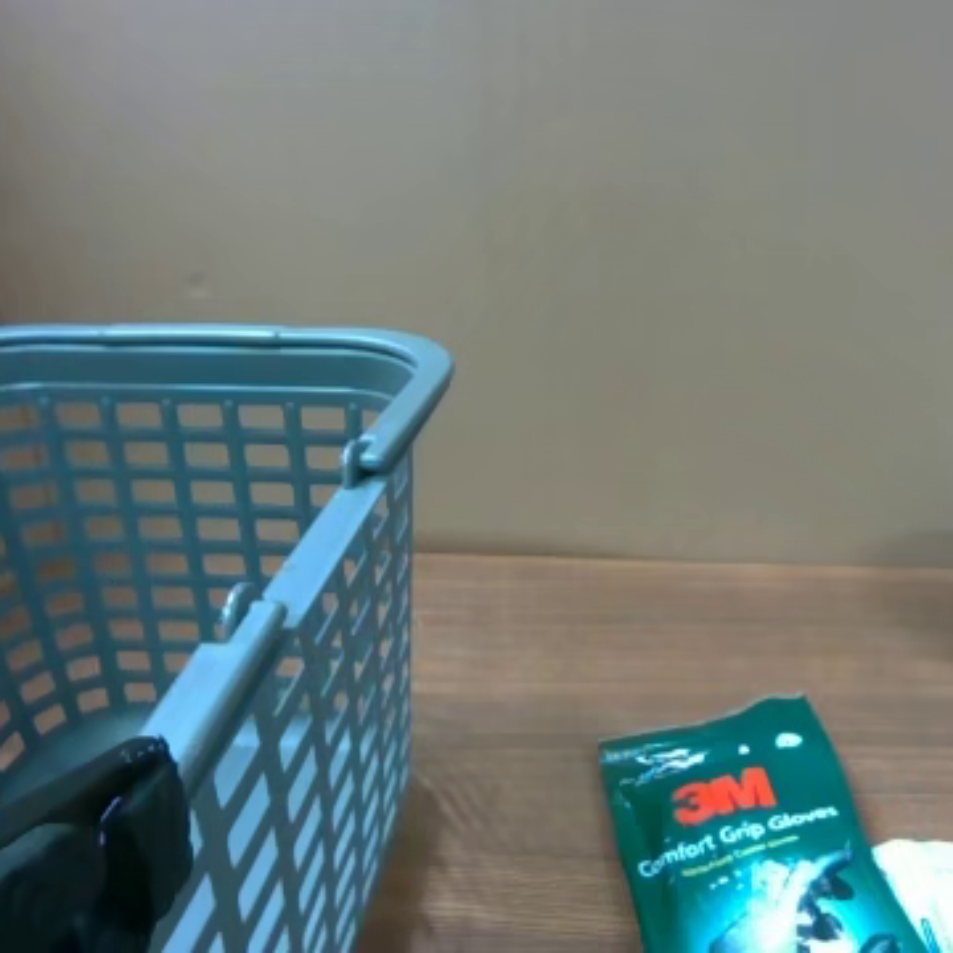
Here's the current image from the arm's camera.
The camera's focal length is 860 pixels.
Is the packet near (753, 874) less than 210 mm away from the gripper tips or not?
No.
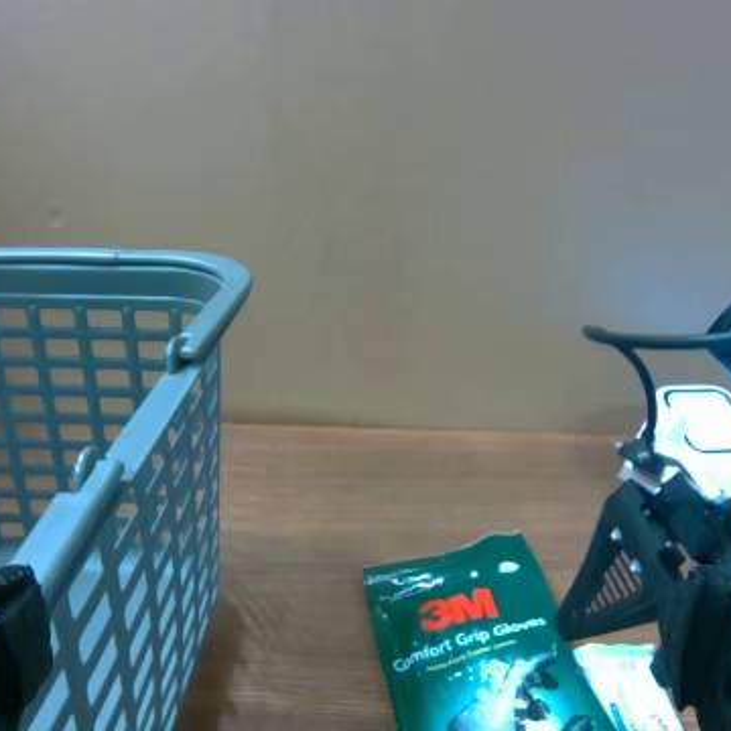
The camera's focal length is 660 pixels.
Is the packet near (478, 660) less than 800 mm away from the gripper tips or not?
Yes.
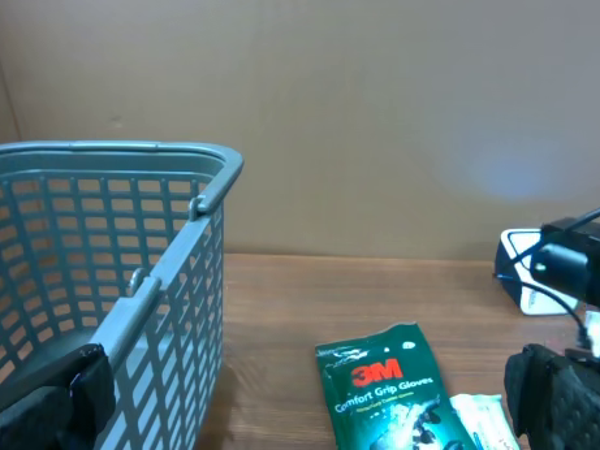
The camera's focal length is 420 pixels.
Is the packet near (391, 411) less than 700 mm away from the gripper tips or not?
Yes.
